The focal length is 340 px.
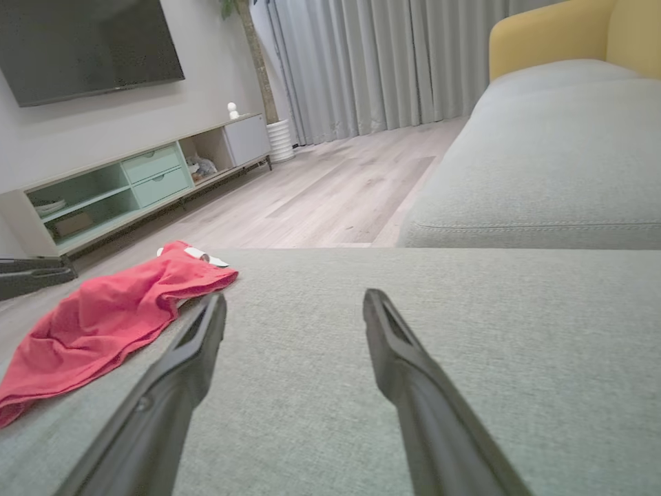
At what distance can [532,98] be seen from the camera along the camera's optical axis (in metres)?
1.104

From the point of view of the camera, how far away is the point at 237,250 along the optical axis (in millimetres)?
487

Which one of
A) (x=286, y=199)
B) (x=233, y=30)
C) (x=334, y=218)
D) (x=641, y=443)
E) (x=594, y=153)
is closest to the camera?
(x=641, y=443)

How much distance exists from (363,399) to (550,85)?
1.528m

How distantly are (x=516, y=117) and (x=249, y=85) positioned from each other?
3.028m

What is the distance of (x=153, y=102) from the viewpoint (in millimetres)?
2421

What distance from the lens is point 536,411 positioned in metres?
0.164

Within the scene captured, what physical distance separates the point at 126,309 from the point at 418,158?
2185 mm

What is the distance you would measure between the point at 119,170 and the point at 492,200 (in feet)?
6.746

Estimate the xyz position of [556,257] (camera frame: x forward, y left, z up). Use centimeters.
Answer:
(30.6, -18.9, -0.9)

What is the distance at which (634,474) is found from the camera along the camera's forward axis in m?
0.131

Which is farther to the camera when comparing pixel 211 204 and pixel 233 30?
pixel 233 30

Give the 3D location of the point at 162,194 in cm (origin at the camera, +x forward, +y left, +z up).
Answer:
(213.5, 109.1, 35.1)

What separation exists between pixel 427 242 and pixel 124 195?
2.049 m

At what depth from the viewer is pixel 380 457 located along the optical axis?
0.156 m

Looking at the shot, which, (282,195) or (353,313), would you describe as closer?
(353,313)

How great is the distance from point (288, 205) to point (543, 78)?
1290 millimetres

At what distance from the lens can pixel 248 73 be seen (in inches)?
131.40

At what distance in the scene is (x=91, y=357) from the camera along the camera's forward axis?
277 millimetres

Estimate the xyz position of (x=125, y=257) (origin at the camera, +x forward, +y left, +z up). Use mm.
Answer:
(1808, 1161, -49)

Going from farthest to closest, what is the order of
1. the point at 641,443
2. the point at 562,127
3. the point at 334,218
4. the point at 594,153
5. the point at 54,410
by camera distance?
the point at 334,218
the point at 562,127
the point at 594,153
the point at 54,410
the point at 641,443

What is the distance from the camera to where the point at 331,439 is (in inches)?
6.67

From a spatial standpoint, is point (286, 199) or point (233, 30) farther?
point (233, 30)
